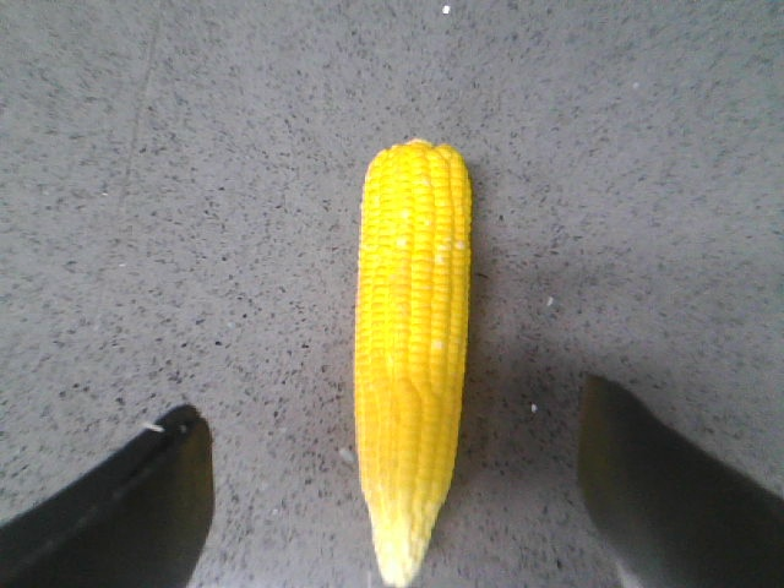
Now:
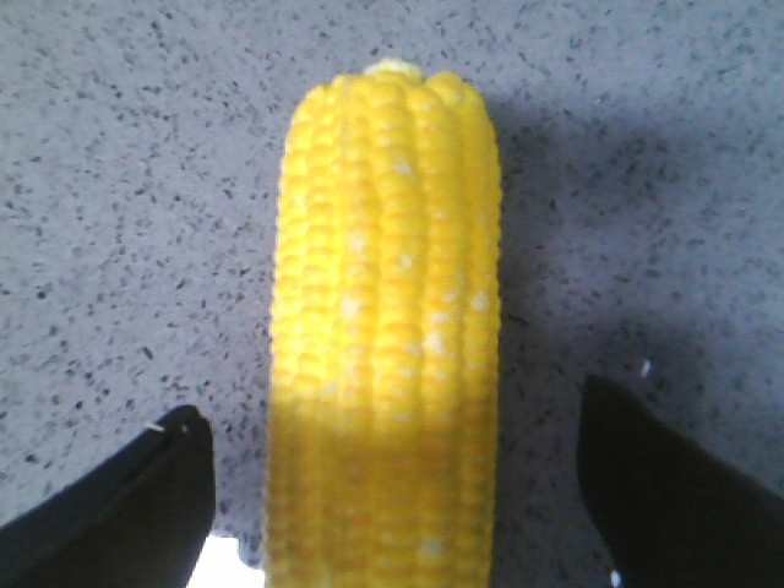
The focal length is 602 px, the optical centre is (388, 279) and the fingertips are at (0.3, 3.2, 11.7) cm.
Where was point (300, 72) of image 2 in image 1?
[366, 147]
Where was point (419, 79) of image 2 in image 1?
[432, 146]
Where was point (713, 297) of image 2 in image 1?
[587, 265]
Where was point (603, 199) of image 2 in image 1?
[528, 214]
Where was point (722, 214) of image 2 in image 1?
[591, 223]
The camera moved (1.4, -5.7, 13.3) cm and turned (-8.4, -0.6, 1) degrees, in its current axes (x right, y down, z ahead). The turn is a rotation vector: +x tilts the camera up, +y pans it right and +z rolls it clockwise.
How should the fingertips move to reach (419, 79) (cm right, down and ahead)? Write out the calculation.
In image 1: (432, 146)
Lens distortion: small
Corrected for the turn = (432, 146) rotated by (8.4, 0.6, -1) degrees = (437, 49)
Shift in y = 49 - 79 = -30 px
Pixels from centre = 49 - 279 = -230 px
Depth = (focal length * move down - pixels from centre * move ahead) / shift = (602 * (-5.7) - (-230) * 13.3) / (-30) = (-3431.4 - (-3059)) / (-30) = -372.4 / (-30) = 12.4 cm
Right of the camera = (x - centre x) * depth / focal length = (419 - 388) * 12.4 / 602 = 0.6 cm
Down from the camera = (y - centre y) * depth / focal length = (79 - 279) * 12.4 / 602 = -4.1 cm
Offset = (right, down, depth) - fingertips = (0.6, -4.1, 12.4) - (0.3, 3.2, 11.7) = (0.3, -7.3, 0.7) cm
Between the fingers? no
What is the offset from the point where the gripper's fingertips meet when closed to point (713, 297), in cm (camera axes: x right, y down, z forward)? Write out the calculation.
In image 1: (587, 265)
Lens distortion: small
Corrected for the turn = (587, 265) rotated by (8.4, 0.6, -1) degrees = (596, 172)
Shift in y = 172 - 297 = -125 px
Pixels from centre = 172 - 279 = -107 px
Depth = (focal length * move down - pixels from centre * move ahead) / shift = (602 * (-5.7) - (-107) * 13.3) / (-125) = (-3431.4 - (-1423.1)) / (-125) = -2008.3 / (-125) = 16.1 cm
Right of the camera = (x - centre x) * depth / focal length = (713 - 388) * 16.1 / 602 = 8.7 cm
Down from the camera = (y - centre y) * depth / focal length = (297 - 279) * 16.1 / 602 = 0.5 cm
Offset = (right, down, depth) - fingertips = (8.7, 0.5, 16.1) - (0.3, 3.2, 11.7) = (8.4, -2.7, 4.4) cm
Between the fingers? no
